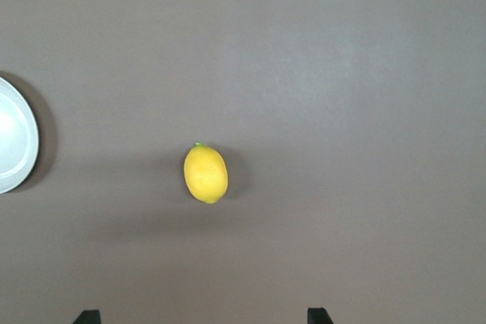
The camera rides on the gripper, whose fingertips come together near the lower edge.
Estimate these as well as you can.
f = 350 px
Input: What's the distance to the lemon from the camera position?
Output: ~50.1cm.
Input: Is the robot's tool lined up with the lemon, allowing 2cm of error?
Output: No.
